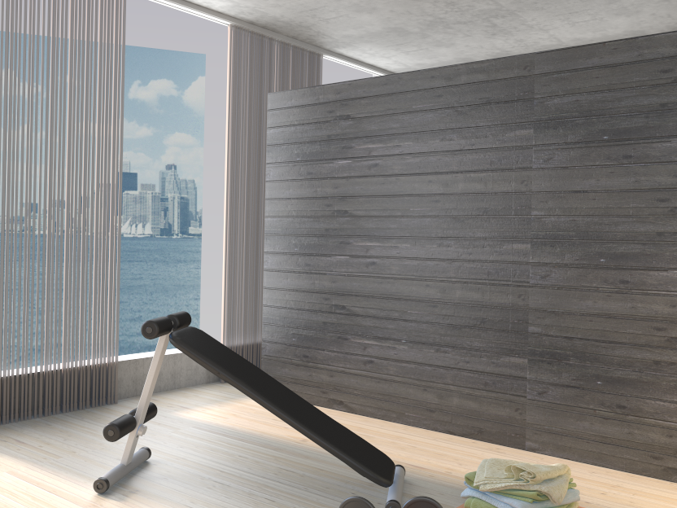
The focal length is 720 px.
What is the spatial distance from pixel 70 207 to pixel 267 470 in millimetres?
2149

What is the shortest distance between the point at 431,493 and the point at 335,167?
226cm

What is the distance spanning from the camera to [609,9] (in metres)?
5.06

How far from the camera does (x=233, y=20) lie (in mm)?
5389

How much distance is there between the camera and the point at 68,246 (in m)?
4.42

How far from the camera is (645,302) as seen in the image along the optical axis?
11.6 feet

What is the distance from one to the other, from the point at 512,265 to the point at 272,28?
2892mm

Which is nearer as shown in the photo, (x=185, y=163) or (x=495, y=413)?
(x=495, y=413)

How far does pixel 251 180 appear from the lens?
18.6 feet

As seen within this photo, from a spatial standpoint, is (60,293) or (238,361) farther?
(60,293)

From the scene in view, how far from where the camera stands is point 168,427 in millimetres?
4174

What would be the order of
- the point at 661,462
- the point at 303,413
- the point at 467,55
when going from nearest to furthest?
the point at 303,413 < the point at 661,462 < the point at 467,55

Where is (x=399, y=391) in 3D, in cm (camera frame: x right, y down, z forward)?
(37, 84, 443)

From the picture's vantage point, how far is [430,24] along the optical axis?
549cm

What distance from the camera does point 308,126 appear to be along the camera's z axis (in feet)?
16.0

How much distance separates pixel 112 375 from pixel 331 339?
1452mm

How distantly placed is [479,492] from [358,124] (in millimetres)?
2470

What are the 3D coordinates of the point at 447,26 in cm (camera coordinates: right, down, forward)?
(84, -174, 552)

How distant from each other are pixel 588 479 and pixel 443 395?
0.99 metres

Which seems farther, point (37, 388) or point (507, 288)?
point (37, 388)

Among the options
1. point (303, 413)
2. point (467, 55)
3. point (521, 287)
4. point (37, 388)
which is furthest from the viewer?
point (467, 55)

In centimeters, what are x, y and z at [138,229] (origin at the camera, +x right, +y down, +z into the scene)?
(-922, -115, 3309)

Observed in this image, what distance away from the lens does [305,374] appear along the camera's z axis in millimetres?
4889
